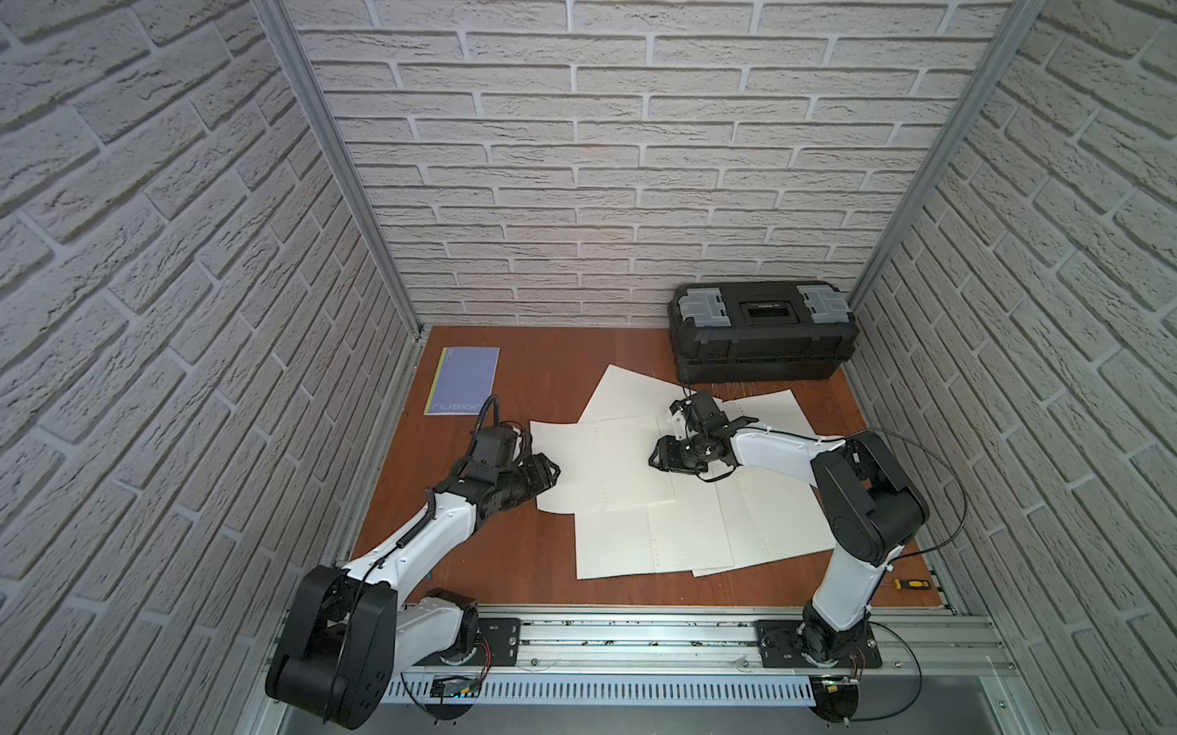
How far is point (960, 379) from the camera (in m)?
0.837
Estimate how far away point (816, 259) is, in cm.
110.7
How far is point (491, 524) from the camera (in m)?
0.886
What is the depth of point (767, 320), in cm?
100.1
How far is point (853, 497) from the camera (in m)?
0.498
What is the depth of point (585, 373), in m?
1.145
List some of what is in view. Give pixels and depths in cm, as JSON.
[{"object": "aluminium mounting rail", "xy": [918, 644], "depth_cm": 77.1}, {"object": "black plastic toolbox", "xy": [722, 332], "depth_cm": 99.4}]
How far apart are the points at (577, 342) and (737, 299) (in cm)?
44.0
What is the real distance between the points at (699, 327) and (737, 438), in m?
0.369
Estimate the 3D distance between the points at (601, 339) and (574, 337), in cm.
7.7
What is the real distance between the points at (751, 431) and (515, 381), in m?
0.632
